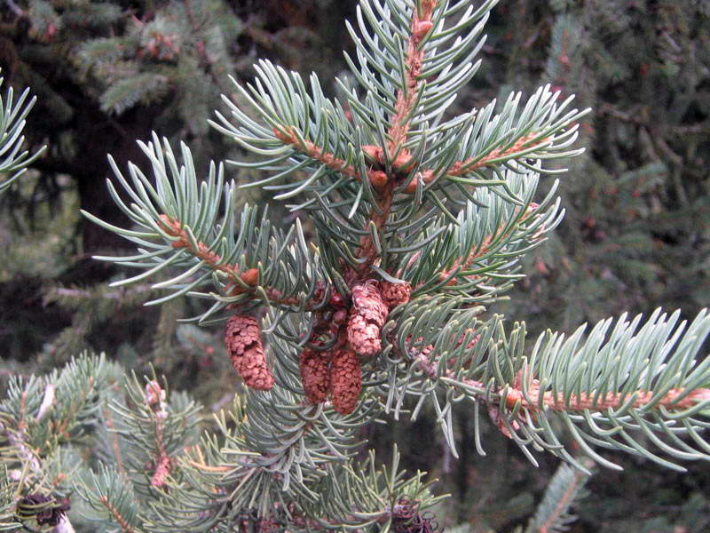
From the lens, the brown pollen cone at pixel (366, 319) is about twenty-five centimetres away.
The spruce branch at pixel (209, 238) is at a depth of twenty-five centimetres.
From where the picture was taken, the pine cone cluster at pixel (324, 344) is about twenty-eight centimetres away.
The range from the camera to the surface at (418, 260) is twenty-nine centimetres.
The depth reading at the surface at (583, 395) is twenty-four centimetres.
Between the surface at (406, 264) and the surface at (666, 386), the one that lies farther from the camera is the surface at (406, 264).
